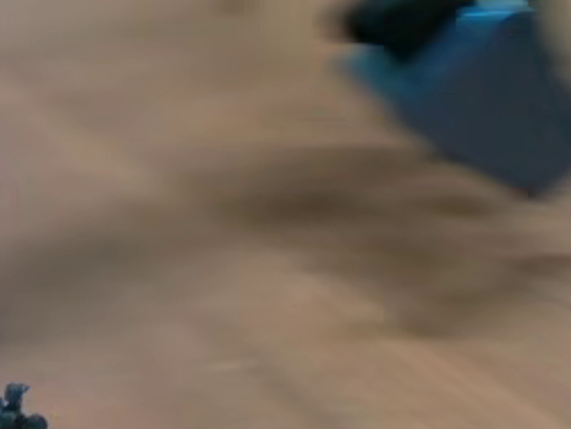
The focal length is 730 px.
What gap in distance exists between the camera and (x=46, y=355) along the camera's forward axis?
425 mm

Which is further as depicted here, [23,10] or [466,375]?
[23,10]

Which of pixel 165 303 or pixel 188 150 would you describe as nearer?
pixel 165 303

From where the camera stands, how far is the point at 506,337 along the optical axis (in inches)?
16.07

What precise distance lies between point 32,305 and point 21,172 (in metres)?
0.214

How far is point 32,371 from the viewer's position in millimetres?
414

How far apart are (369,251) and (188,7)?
2.462 feet

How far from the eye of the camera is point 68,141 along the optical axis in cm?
70.7

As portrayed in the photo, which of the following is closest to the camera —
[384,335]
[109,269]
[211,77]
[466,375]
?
[466,375]

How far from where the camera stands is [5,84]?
2.838 feet

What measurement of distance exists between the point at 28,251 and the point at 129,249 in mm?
69

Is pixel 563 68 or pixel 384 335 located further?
pixel 384 335

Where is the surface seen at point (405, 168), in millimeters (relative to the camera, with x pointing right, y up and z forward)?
(102, 39, 613)

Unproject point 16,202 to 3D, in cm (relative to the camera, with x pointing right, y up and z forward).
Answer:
(-20.4, 1.1, 59.5)

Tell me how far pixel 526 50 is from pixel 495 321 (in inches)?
6.46

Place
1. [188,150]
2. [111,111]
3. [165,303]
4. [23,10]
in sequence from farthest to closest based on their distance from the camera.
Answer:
[23,10], [111,111], [188,150], [165,303]

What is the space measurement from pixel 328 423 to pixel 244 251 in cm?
17.0

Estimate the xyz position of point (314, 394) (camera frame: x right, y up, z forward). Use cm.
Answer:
(1.6, -9.0, 38.1)

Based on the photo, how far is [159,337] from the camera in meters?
0.433

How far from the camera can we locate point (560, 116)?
0.375 metres

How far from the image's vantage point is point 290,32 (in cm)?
103.2

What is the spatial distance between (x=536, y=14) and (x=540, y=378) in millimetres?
187

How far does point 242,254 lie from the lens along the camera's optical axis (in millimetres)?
508
